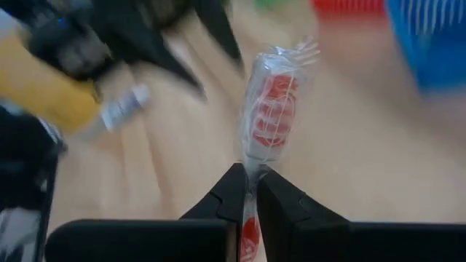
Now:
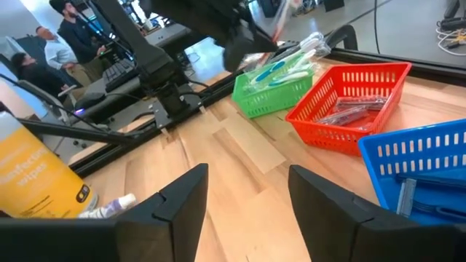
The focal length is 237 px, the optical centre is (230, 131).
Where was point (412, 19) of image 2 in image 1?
out of view
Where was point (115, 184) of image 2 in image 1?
[125, 84]
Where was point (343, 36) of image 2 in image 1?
out of view
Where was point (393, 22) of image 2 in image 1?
out of view
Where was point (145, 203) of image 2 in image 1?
on the gripper
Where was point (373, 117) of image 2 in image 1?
out of view
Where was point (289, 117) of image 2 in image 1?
out of view
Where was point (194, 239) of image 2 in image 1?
on the gripper
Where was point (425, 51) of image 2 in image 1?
out of view
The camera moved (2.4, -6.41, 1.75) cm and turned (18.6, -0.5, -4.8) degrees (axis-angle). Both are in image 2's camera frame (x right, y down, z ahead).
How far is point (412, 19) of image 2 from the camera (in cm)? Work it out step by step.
Same point in image 1: out of view, so can't triangulate
Depth ≈ 234.6 cm
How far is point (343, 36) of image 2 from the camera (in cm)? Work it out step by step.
Same point in image 1: out of view, so can't triangulate
Depth ≈ 54.3 cm
